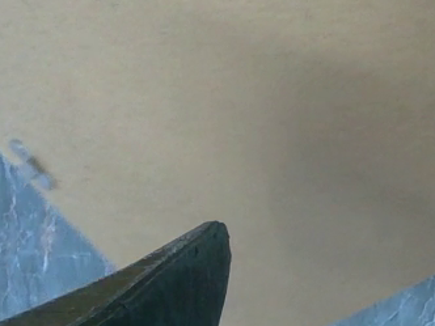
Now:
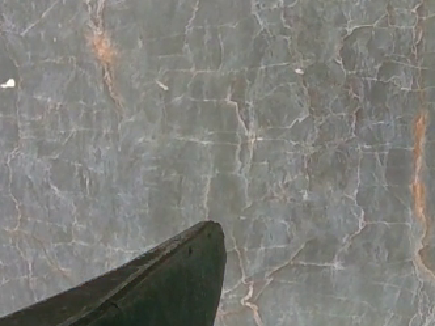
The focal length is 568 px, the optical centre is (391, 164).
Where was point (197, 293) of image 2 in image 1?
on the gripper
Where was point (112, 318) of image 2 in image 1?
on the gripper
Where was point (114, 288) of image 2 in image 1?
on the gripper
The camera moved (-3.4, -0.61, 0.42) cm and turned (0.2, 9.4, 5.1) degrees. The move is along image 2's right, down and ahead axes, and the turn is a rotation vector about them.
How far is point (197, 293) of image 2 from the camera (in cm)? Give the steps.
Same point in image 1: it moves with the camera, so can't triangulate
Depth by eye ≈ 12.7 cm
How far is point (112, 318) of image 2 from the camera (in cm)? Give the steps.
Same point in image 1: it moves with the camera, so can't triangulate
Depth by eye ≈ 8.8 cm
